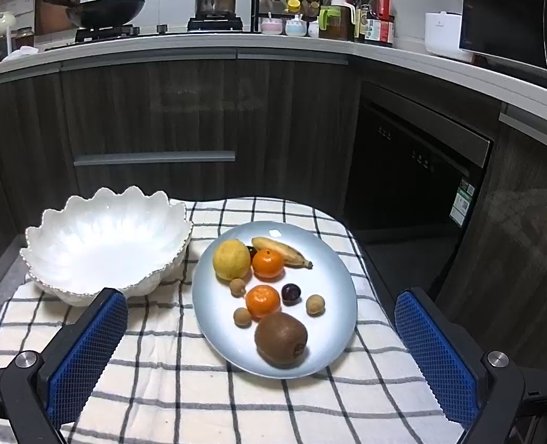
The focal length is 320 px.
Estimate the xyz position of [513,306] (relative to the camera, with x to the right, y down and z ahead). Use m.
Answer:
(0.390, 0.146, 0.410)

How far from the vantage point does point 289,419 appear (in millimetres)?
304

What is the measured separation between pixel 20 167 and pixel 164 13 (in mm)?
945

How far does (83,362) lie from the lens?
7.5 cm

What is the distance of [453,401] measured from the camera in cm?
6.9

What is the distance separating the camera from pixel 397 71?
2.397ft

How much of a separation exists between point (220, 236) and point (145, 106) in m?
0.64

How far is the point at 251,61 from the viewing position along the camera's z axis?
2.989 ft

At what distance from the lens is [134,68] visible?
0.86 metres

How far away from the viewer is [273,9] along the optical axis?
124.6cm

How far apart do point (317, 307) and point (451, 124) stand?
44.2 cm

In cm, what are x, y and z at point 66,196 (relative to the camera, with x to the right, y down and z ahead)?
(-79.2, -8.2, 106.0)

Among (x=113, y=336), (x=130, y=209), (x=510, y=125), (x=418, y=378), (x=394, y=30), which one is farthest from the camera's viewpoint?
(x=394, y=30)

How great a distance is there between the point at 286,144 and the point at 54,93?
83.2 cm

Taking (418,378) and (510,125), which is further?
(510,125)

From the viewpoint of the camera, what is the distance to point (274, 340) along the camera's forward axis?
348mm

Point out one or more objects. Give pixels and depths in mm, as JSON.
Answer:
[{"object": "dark plum", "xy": [291, 292], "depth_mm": 442}, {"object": "tangerine", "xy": [263, 300], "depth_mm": 412}, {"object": "pale blue plate", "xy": [330, 322], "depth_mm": 419}, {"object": "checked cloth", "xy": [203, 411], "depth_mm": 305}, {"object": "kiwi", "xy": [280, 339], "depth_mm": 347}, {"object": "banana", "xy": [283, 252], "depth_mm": 511}]

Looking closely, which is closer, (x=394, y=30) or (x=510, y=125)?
(x=510, y=125)
